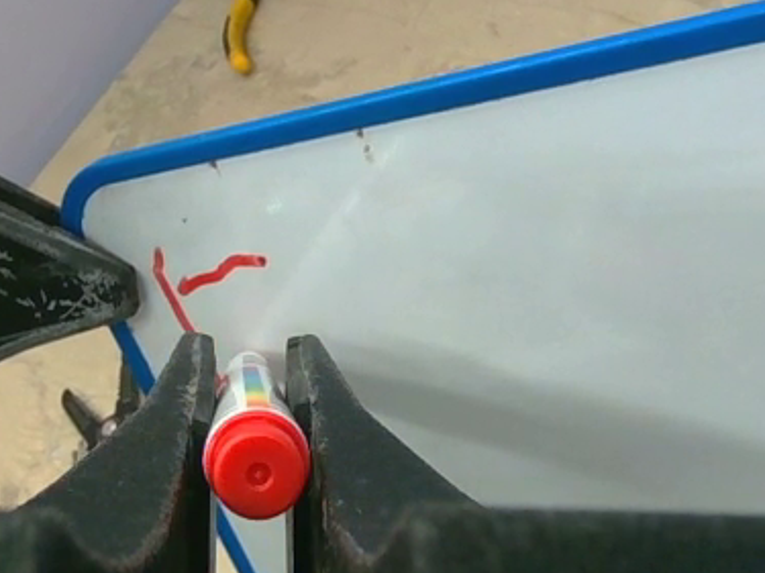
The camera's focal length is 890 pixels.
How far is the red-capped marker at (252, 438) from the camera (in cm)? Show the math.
Actual size ≈ 1.1 cm
Edge pixels: (203, 464), (292, 418)
Size in pixels = sqrt((292 - 203)^2 + (464 - 418)^2) = 100 px
Distance from the camera = focal length * actual size / size in pixels = 890 * 1.1 / 100 = 9.8 cm
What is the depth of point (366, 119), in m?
0.169
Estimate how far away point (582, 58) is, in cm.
14.6
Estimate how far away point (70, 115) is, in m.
0.649
